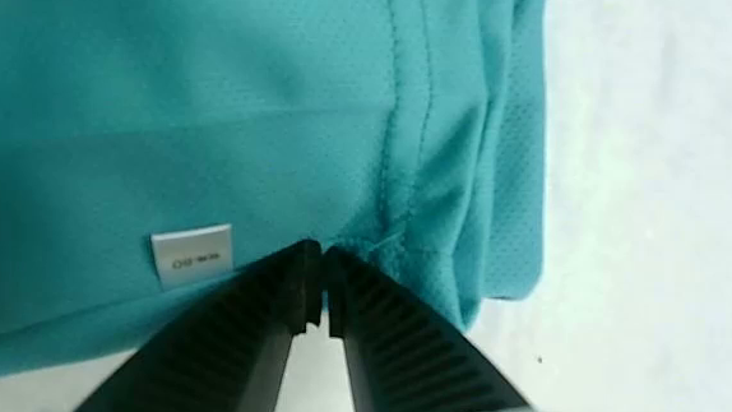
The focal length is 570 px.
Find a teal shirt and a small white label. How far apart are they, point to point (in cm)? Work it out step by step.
Teal shirt: at (212, 65), depth ~ 11.1 cm
Small white label: at (194, 254), depth ~ 12.3 cm
Gap in the image plane ~ 3.9 cm
Depth gap = 12.3 - 11.1 = 1.2 cm
Total distance = sqrt(gap in the image plane**2 + depth gap**2) = sqrt(3.9**2 + 1.2**2) = 4.1 cm
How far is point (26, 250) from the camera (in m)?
0.120
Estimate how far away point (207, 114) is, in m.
0.113
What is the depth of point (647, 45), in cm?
11.8
